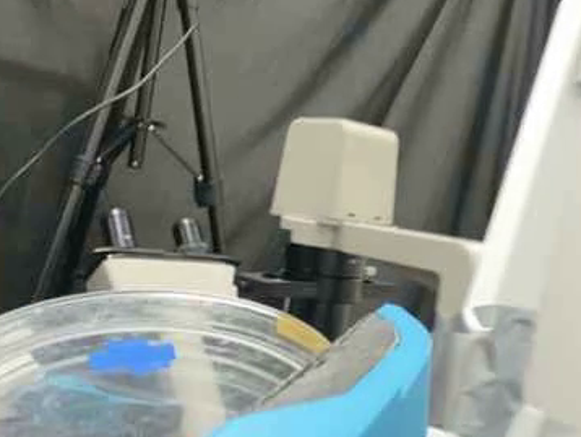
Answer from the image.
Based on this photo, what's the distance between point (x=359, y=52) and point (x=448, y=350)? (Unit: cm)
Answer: roughly 89.8 centimeters
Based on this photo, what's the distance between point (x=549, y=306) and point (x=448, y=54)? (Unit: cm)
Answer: roughly 49.9 centimeters
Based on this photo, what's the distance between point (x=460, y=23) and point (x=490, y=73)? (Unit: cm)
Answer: roughly 11.1 centimeters
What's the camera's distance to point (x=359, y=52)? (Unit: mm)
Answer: roughly 1194 millimeters
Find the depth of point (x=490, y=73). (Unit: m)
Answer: roughly 1.329 meters
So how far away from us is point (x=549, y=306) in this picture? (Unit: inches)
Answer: roughly 45.9 inches
